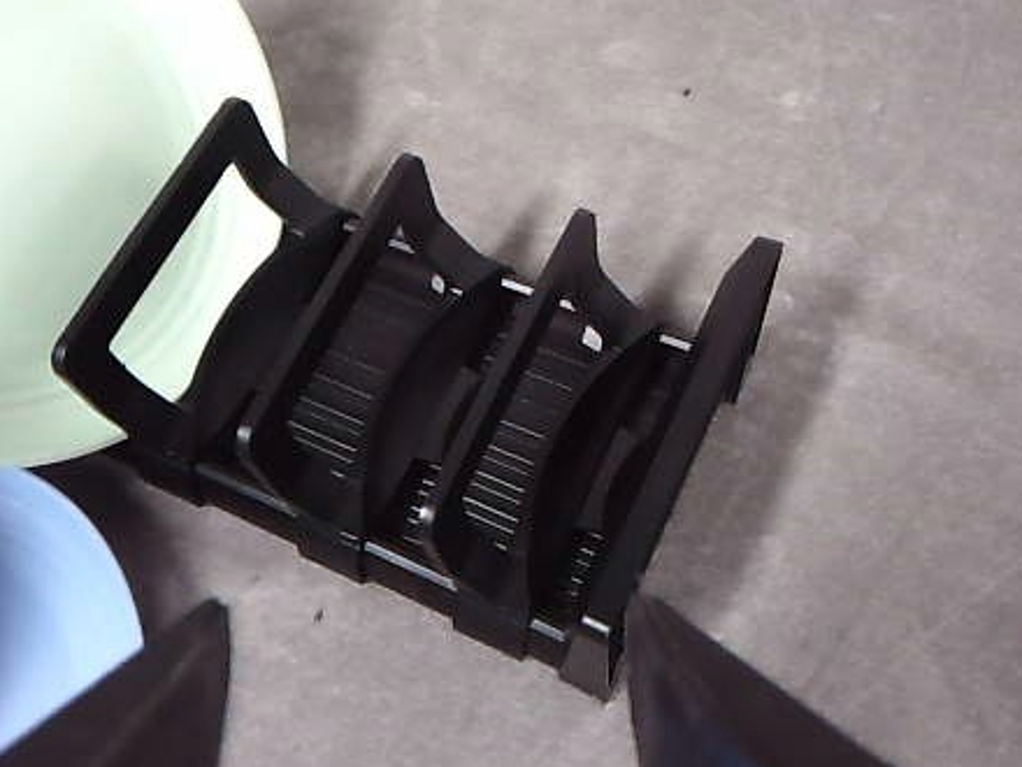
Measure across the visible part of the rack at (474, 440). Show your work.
Physical size ≈ 17.3 cm
Edges: (132, 231), (688, 469)
Size in pixels = √((688 − 132)² + (469 − 231)²) = 605 px
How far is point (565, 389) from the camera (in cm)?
34.0
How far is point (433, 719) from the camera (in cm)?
31.4
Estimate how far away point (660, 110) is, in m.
0.40
